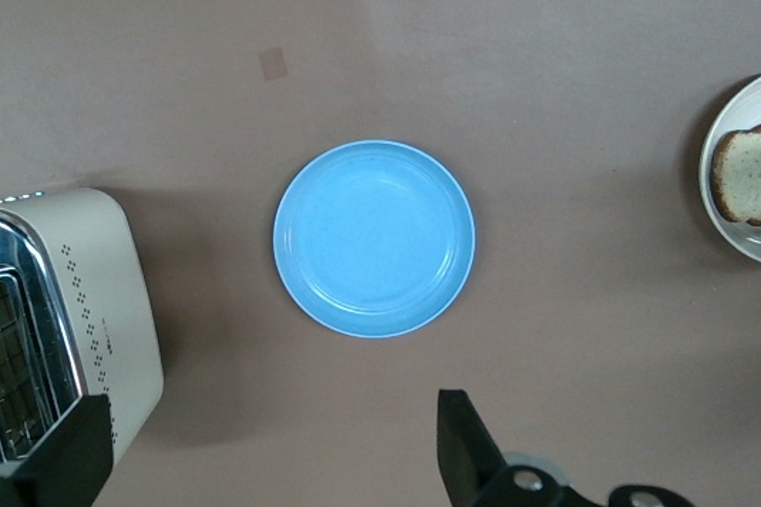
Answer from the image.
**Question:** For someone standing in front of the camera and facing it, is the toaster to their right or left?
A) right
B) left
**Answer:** A

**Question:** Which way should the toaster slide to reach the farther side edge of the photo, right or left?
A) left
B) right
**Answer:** B

